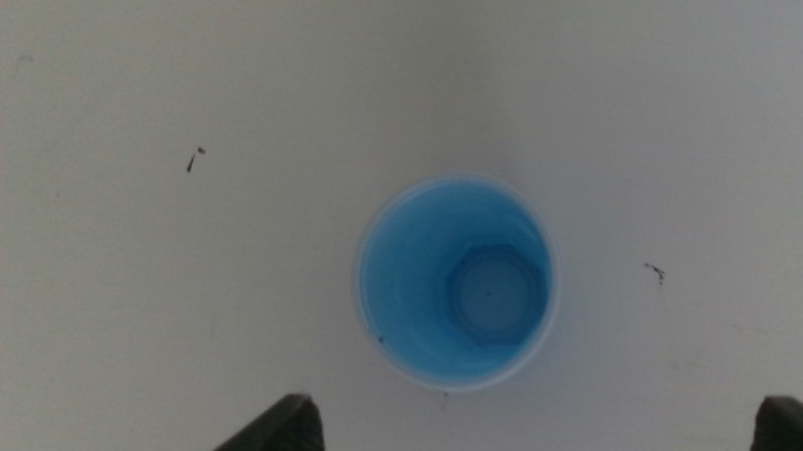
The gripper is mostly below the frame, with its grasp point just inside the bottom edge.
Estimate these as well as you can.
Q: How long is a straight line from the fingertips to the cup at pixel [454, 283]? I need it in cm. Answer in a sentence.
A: The distance separating the cup at pixel [454, 283] from the fingertips is 19.6 cm.
